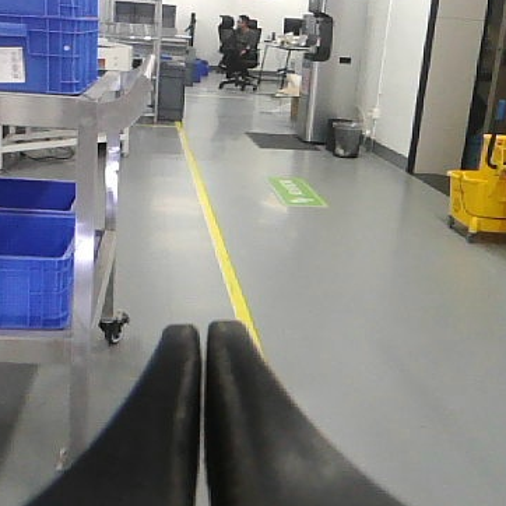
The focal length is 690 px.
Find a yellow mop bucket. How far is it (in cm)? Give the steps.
Location: (482, 193)
Edges: (476, 234), (492, 135)
Size in the image = sqrt((492 - 476)**2 + (234 - 135)**2) = 100 px
Actual size ~ 52.3 cm
Depth = focal length * actual size / size in the image = 690 * 52.3 / 100 = 360.9 cm
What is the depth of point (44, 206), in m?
1.95
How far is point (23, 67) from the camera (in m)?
1.42
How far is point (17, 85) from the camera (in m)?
1.42
